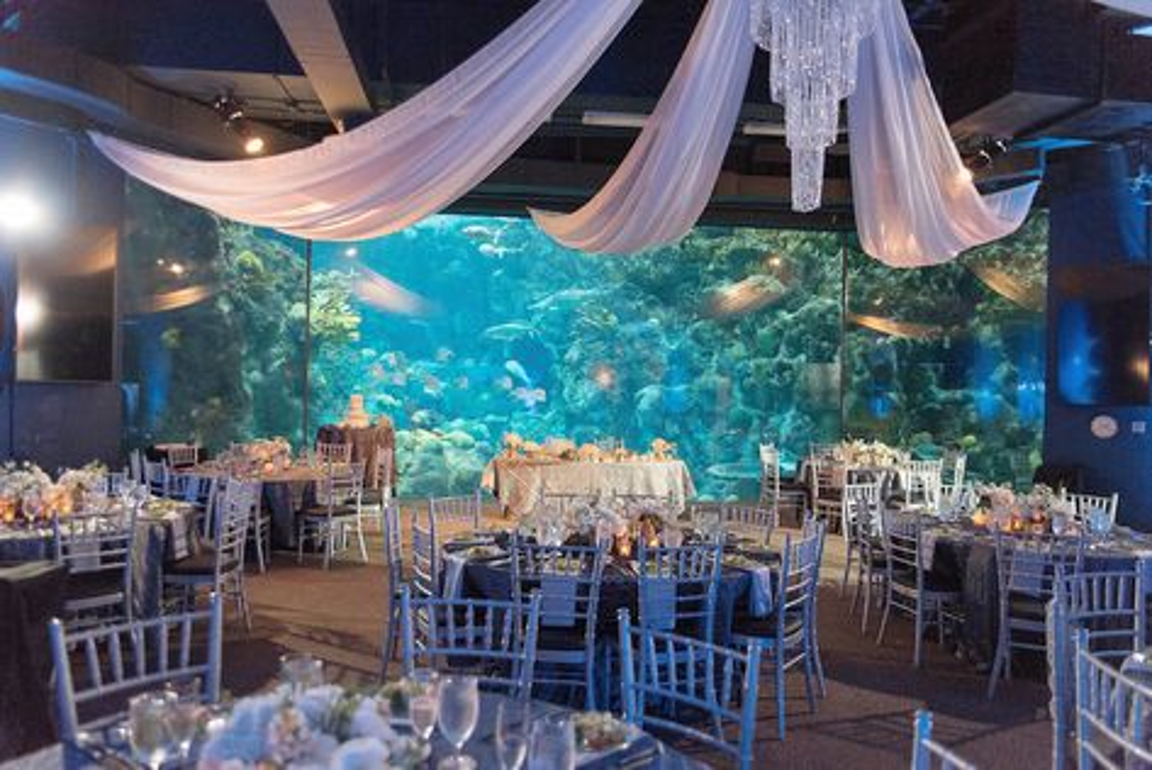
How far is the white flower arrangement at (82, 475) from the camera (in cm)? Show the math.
Edges: (57, 474), (108, 476)
Physical size ≈ 30.6 cm
Apparent size = sqrt((108 - 57)^2 + (476 - 474)^2) = 51 px
Focal length ≈ 1000 px
Distance from the camera = focal length * physical size / apparent size = 1000 * 30.6 / 51 = 600.0 cm
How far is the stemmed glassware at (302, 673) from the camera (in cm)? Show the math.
Edges: (279, 673), (324, 673)
Physical size ≈ 9.7 cm
Apparent size = 324 - 279 = 45 px
Distance from the camera = focal length * physical size / apparent size = 1000 * 9.7 / 45 = 215.6 cm
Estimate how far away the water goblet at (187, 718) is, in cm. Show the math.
Edges: (181, 681), (186, 760)
Physical size ≈ 14.4 cm
Apparent size = sqrt((186 - 181)^2 + (760 - 681)^2) = 79 px
Distance from the camera = focal length * physical size / apparent size = 1000 * 14.4 / 79 = 182.3 cm
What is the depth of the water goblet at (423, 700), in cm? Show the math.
Edges: (424, 669), (423, 739)
Physical size ≈ 13.8 cm
Apparent size = sqrt((424 - 423)^2 + (739 - 669)^2) = 70 px
Distance from the camera = focal length * physical size / apparent size = 1000 * 13.8 / 70 = 197.1 cm
